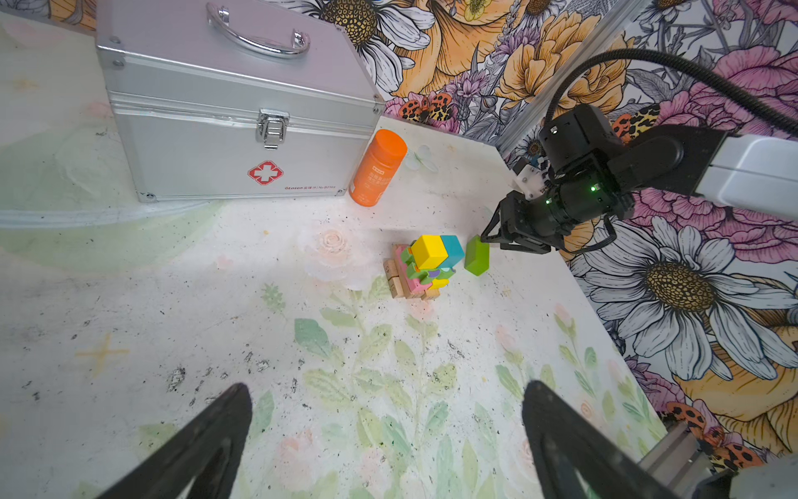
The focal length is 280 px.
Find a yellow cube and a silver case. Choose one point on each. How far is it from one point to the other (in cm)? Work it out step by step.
Yellow cube: at (428, 248), depth: about 34.2 cm
Silver case: at (192, 89), depth: about 23.9 cm
Gap across the image: about 25.1 cm
Depth gap = 34.2 - 23.9 = 10.3 cm
Straight-line distance = sqrt(gap across the image^2 + depth gap^2) = sqrt(25.1^2 + 10.3^2) = 27.1 cm
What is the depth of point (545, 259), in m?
0.631
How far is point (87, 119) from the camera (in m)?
0.333
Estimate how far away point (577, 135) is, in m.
0.340
